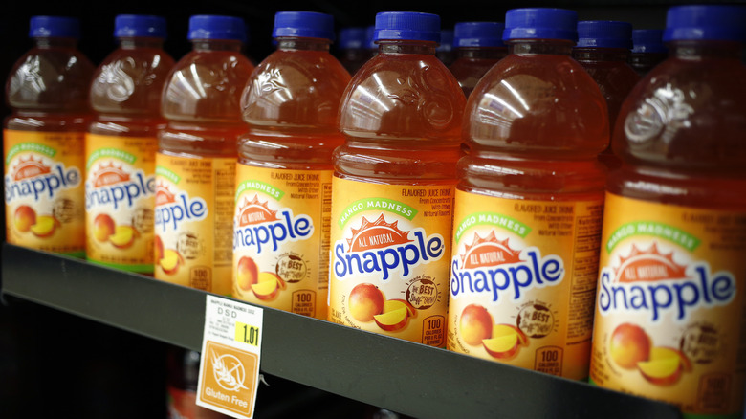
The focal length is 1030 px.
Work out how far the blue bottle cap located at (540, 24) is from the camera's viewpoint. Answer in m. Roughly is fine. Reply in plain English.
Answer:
About 0.61 m from the camera.
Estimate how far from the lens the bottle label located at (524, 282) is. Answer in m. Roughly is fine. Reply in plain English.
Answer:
0.60 m or so.
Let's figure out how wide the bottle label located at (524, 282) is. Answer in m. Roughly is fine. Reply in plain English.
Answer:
Close to 0.09 m.
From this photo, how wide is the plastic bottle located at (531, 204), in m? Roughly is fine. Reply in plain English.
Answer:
Roughly 0.09 m.
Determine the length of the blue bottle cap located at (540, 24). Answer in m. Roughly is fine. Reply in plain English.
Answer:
close to 0.04 m
